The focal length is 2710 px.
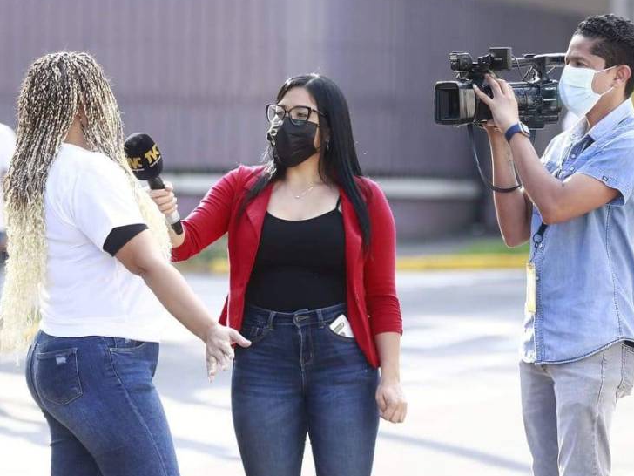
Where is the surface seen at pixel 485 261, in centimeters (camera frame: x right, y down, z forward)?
(251, 34, 4043)

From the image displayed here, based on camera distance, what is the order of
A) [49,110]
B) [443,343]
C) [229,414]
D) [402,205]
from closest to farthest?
[49,110] < [229,414] < [443,343] < [402,205]

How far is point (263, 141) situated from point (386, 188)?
2.66 m

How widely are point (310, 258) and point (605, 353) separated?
0.96m

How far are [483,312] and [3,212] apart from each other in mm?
20050

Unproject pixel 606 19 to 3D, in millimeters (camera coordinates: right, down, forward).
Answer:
(909, -685, 8513)

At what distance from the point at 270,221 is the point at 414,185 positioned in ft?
129

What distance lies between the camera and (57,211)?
25.2 ft

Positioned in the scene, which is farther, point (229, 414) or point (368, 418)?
point (229, 414)

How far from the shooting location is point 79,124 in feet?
25.9

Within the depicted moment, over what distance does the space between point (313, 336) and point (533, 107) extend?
40.8 inches

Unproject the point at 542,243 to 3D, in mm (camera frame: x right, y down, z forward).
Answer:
(714, 18, 8569)

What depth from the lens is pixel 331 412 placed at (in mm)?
8431

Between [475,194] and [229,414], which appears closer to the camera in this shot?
[229,414]

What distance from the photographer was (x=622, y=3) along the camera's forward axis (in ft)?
171

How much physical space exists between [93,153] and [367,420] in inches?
54.3

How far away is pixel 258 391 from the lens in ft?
27.7

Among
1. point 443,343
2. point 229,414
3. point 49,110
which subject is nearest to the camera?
point 49,110

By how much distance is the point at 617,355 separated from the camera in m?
8.34

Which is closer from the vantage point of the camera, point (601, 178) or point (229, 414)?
point (601, 178)

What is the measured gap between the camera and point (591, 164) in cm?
835

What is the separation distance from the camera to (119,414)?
7.61 metres

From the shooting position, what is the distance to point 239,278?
8555 millimetres
